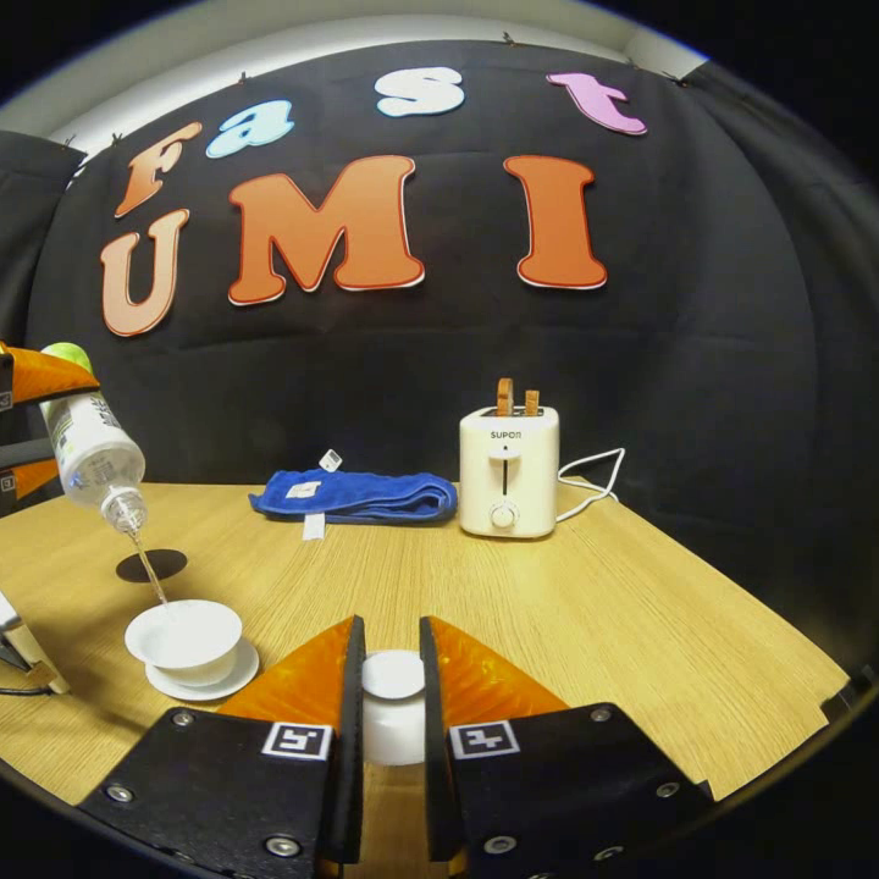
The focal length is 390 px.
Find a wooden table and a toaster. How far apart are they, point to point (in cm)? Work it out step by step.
Wooden table: pixel (579, 611), depth ~ 27.8 cm
Toaster: pixel (508, 474), depth ~ 43.1 cm
Gap across the image ~ 12.6 cm
Depth gap = 43.1 - 27.8 = 15.3 cm
Distance = sqrt(gap across the image**2 + depth gap**2) = sqrt(12.6**2 + 15.3**2) = 19.8 cm
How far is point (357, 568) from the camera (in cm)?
41.6
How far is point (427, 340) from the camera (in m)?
0.626
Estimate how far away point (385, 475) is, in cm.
72.0
